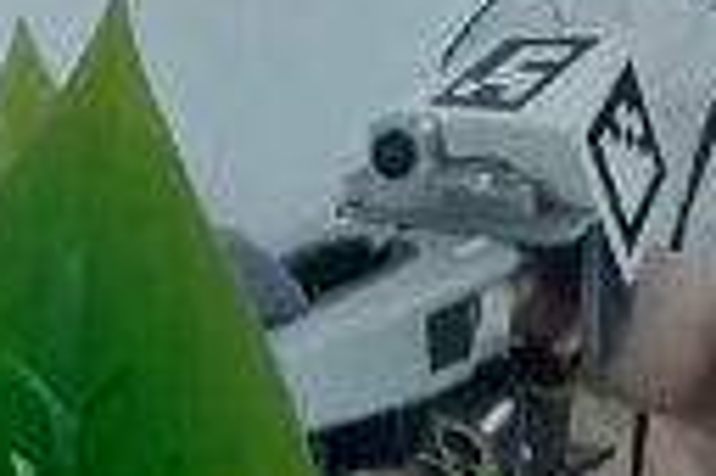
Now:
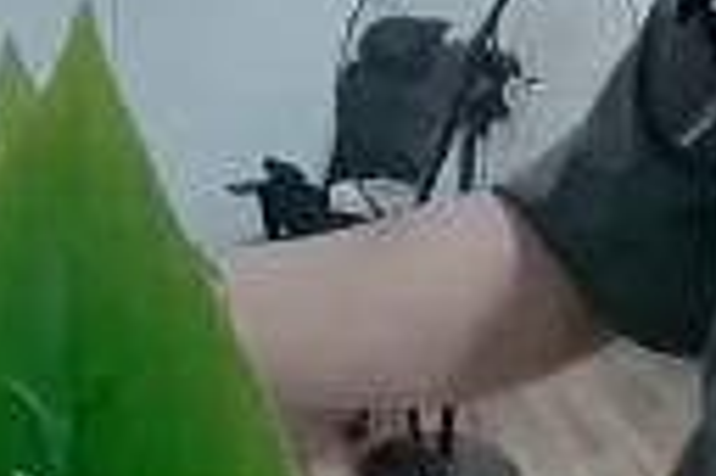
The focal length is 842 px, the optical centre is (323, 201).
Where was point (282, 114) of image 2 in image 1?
hidden
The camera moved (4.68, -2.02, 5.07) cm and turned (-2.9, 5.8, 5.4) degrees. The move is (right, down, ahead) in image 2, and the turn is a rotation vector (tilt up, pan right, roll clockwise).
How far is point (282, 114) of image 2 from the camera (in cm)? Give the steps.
Same point in image 1: hidden, so can't triangulate
Depth ≈ 280.0 cm
